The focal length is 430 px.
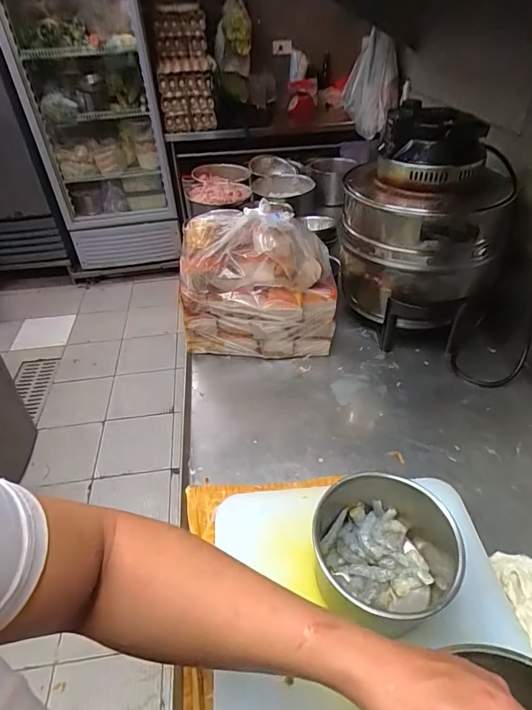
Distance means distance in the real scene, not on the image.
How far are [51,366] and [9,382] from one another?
76.7 cm

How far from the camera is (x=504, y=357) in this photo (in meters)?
0.916

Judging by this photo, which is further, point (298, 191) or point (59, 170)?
point (59, 170)

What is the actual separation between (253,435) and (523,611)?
43.4cm

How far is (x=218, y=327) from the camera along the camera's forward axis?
0.855 metres

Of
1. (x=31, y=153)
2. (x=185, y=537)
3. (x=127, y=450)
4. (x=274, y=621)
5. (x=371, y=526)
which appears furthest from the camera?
(x=31, y=153)

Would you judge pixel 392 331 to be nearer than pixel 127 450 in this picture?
Yes

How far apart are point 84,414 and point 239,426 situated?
1.521 m

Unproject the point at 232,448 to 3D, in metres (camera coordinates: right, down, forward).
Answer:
(-0.057, 0.157, 0.721)

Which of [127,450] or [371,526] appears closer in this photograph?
[371,526]

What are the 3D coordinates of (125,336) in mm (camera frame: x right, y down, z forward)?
(-815, -107, 2485)

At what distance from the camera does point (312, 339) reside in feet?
2.835

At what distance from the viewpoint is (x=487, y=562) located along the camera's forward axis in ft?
1.830

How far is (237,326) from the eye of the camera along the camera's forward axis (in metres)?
0.847

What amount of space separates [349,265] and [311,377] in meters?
0.255

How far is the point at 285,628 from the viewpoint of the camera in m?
0.308

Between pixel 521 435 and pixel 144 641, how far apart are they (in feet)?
2.171

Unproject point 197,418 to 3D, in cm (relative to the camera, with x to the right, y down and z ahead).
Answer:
(-12.6, 11.7, 78.4)

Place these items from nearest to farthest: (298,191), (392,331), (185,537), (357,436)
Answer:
(185,537), (357,436), (392,331), (298,191)

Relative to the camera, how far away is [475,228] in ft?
2.335

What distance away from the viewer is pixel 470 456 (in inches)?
27.33

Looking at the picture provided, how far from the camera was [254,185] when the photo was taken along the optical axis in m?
1.473

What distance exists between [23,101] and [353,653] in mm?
2457
